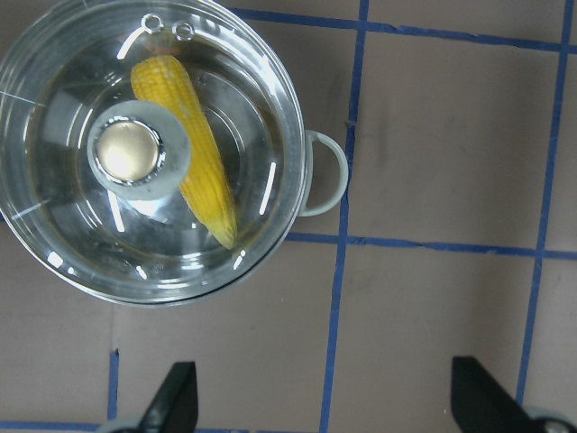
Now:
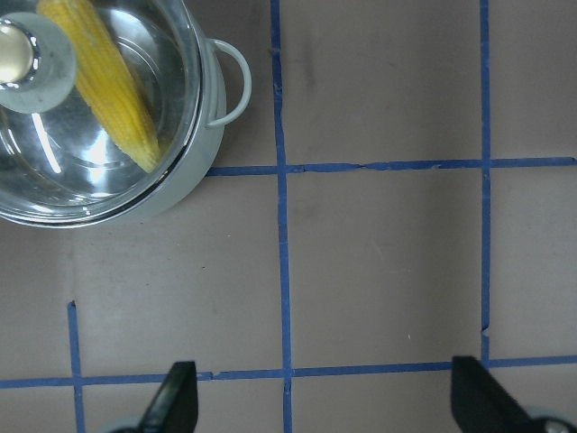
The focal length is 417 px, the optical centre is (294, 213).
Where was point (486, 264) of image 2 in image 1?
[526, 350]
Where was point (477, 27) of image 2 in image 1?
[548, 122]
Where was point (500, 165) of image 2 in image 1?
[553, 256]
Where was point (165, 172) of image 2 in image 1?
[254, 262]
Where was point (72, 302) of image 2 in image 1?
[116, 350]
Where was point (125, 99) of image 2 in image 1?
[211, 172]
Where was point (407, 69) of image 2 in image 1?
[477, 155]
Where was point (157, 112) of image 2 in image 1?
[234, 180]
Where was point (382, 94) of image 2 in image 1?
[450, 176]
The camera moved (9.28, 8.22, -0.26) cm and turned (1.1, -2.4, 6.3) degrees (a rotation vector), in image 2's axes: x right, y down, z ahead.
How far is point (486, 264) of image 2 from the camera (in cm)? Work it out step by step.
Match in image 1: (526, 350)
Lens distortion: small
Corrected for the turn = (526, 350) rotated by (-1.1, 2.4, -6.3) degrees = (566, 334)
Parallax in x = 566 − 486 = 80 px
Pixels from centre = 566 − 294 = 272 px
Depth = (focal length × move right − pixels from centre × move ahead) ÷ parallax = (417 × 9.28 − 272 × (-0.26)) ÷ 80 = (3869.76 − (-70.72)) ÷ 80 = 3940.48 ÷ 80 = 49.3 cm
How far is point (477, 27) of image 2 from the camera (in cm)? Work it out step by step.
Match in image 1: (548, 122)
Lens distortion: small
Corrected for the turn = (548, 122) rotated by (-1.1, 2.4, -6.3) degrees = (560, 99)
Parallax in x = 560 − 477 = 83 px
Pixels from centre = 560 − 294 = 266 px
Depth = (focal length × move right − pixels from centre × move ahead) ÷ parallax = (417 × 9.28 − 266 × (-0.26)) ÷ 83 = (3869.76 − (-69.16)) ÷ 83 = 3938.92 ÷ 83 = 47.5 cm
